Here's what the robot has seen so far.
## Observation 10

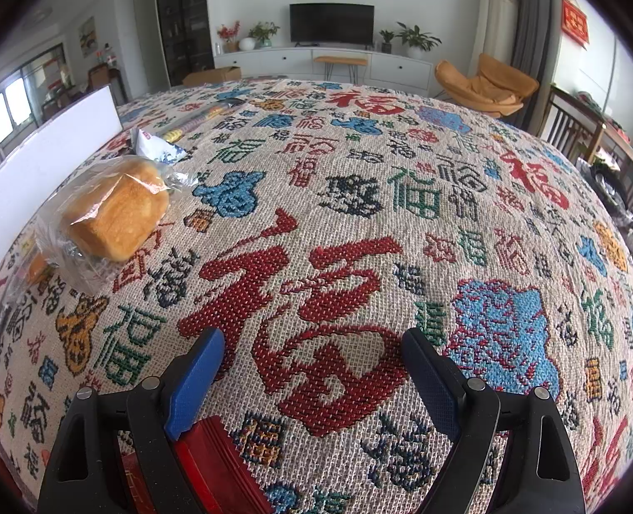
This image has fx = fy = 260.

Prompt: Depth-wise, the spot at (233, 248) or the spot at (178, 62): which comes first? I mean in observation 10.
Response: The spot at (233, 248).

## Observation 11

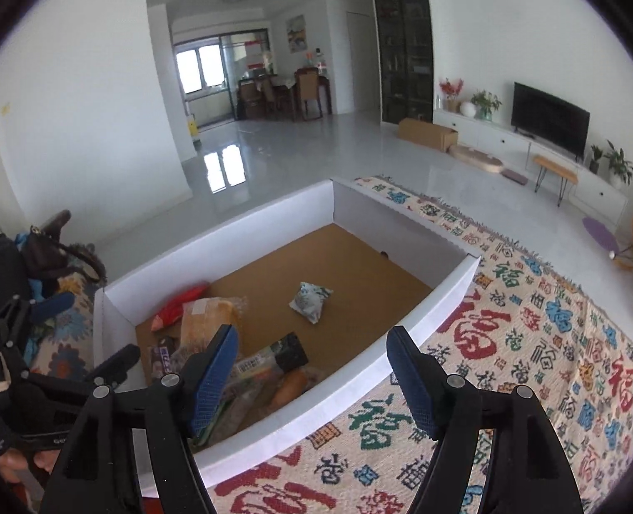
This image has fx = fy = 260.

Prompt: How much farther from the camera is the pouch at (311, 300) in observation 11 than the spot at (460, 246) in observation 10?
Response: 18.6 cm.

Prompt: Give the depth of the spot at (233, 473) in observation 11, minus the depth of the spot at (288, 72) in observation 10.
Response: -201.1 cm.

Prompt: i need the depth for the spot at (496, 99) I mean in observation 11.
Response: 179.4 cm.

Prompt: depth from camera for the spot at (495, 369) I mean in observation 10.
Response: 10.2 cm.

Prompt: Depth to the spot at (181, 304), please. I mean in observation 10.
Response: 12.7 cm.

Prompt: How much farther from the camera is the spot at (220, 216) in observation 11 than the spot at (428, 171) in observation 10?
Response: 144.2 cm.

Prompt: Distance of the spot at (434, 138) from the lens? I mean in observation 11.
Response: 227.2 cm.

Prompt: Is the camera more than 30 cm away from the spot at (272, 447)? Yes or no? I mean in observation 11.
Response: No.

